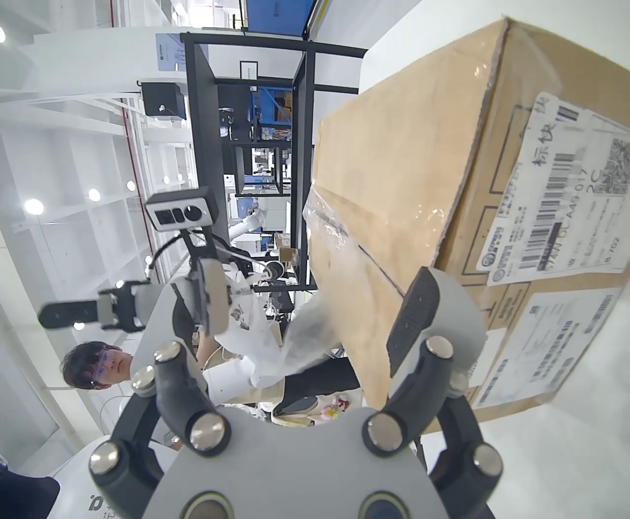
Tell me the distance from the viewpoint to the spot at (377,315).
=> 168 mm.
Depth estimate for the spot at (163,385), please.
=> 67 mm.
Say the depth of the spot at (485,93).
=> 83 mm.
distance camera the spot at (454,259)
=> 110 mm.
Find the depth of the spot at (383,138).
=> 155 mm.
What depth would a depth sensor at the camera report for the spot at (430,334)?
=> 78 mm.
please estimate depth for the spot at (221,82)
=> 906 mm.
